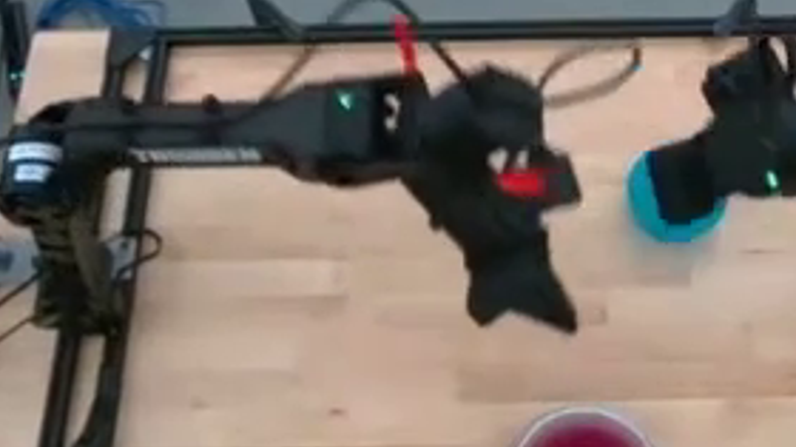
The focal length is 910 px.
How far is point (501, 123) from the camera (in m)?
0.62
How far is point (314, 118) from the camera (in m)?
0.65
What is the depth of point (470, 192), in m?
0.68
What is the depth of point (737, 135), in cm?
60.1
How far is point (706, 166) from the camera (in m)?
0.69
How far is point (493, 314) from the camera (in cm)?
63.4
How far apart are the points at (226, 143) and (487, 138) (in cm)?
18.7
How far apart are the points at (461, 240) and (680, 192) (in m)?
0.17
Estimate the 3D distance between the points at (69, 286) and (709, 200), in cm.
61.6
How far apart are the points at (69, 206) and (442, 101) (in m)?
0.29
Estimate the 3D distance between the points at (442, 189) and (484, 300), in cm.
9.5
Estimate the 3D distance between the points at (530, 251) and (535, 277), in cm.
2.4
